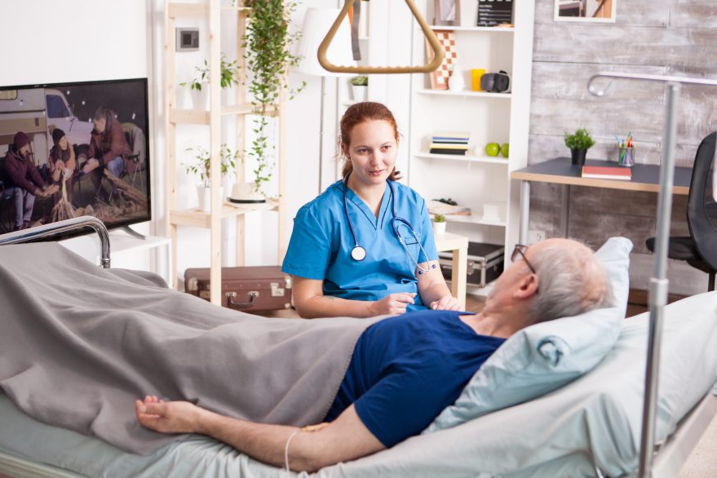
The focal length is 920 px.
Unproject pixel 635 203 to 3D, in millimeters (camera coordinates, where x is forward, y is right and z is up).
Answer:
(4951, 1499, 192)

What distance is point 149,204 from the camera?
13.3ft

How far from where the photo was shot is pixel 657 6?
15.4 ft

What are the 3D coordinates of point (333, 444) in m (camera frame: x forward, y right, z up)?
(1.64, -0.05, -0.37)

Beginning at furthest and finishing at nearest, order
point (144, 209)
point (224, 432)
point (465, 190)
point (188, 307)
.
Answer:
point (465, 190) > point (144, 209) > point (188, 307) > point (224, 432)

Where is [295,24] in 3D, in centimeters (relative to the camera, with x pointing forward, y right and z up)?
(490, -33, 114)

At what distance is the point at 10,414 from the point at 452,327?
3.05 ft

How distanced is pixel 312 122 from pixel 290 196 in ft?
1.46

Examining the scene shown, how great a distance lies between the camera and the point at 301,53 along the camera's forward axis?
4658 mm

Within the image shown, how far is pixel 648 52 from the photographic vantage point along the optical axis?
15.6 feet

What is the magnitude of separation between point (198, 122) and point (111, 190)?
0.50 meters

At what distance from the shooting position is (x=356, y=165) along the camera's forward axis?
2.52 m

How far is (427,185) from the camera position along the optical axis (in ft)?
17.7

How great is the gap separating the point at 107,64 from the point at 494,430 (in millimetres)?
2855

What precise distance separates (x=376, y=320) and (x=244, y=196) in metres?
2.54

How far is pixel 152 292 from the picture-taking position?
2.33 meters

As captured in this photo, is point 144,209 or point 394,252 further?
point 144,209

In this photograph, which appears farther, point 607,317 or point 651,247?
point 651,247

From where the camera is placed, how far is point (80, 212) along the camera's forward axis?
12.0 feet

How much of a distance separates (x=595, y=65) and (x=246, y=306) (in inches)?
88.5

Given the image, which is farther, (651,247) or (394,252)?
(651,247)

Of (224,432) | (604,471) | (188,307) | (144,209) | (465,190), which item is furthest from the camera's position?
(465,190)

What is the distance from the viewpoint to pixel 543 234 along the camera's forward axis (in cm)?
524
